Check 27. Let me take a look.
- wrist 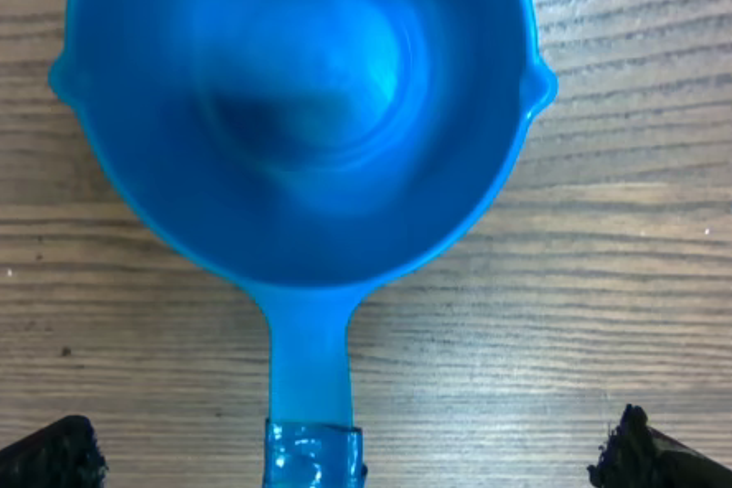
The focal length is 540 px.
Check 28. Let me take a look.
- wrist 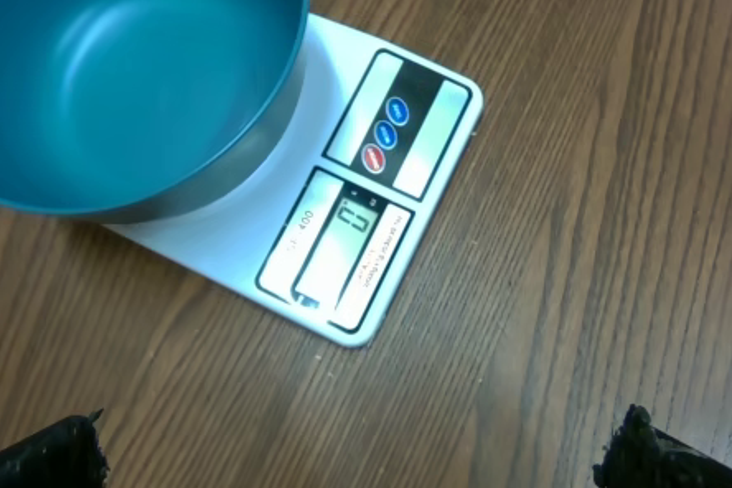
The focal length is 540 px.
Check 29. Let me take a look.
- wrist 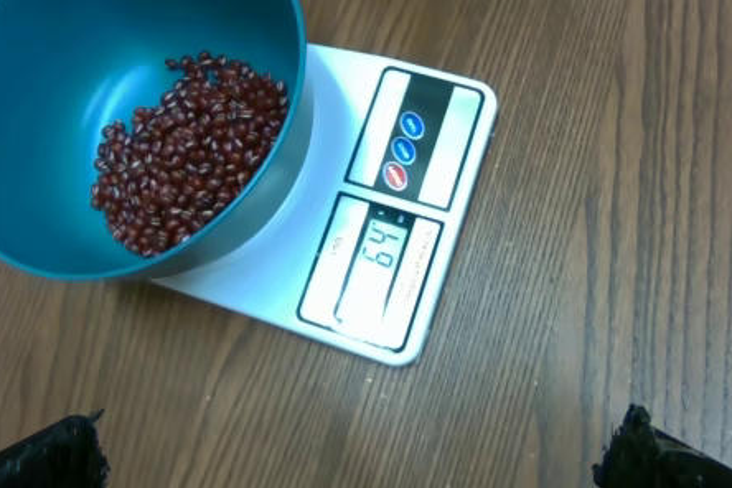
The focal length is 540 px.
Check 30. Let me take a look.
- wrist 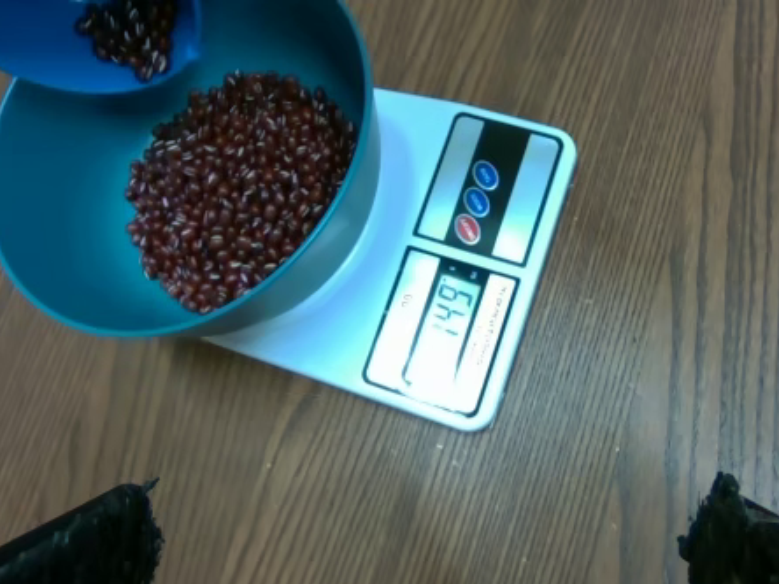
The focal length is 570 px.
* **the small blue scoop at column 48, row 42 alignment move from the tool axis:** Left by 163mm, up by 72mm.
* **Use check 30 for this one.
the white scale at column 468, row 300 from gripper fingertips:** 176mm.
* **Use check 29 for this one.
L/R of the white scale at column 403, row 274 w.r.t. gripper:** Right.
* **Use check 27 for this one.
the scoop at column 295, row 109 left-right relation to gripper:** Left.
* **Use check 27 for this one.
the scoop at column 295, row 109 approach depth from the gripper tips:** 79mm.
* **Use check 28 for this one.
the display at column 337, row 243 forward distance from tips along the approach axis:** 168mm.
